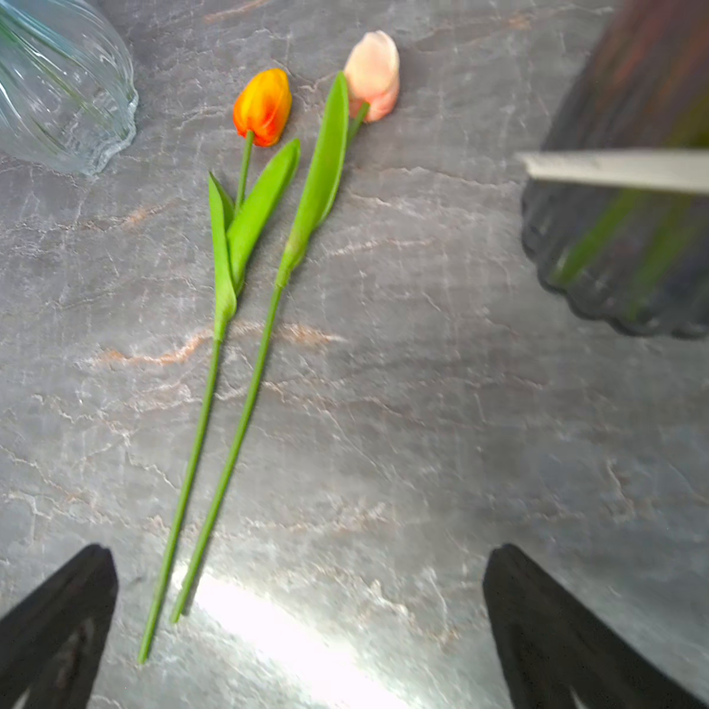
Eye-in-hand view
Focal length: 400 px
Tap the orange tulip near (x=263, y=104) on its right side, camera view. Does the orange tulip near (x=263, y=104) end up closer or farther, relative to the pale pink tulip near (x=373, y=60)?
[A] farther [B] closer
[A] farther
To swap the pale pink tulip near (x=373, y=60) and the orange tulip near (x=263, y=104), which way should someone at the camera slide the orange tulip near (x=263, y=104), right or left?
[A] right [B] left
[A] right
